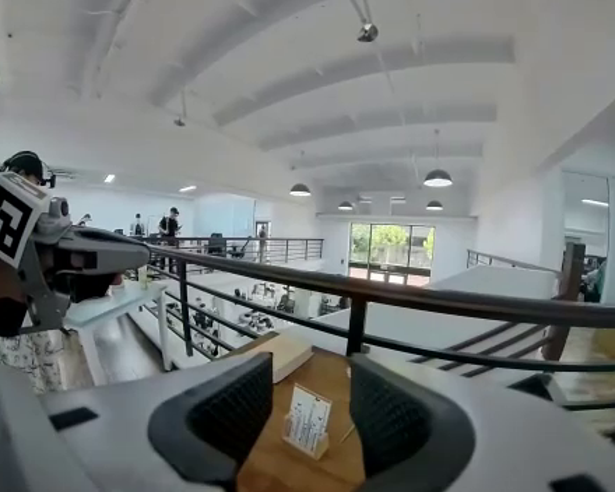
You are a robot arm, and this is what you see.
Locate the card stand and estimate the distance from the camera (cm).
Answer: 306,421, 36 centimetres
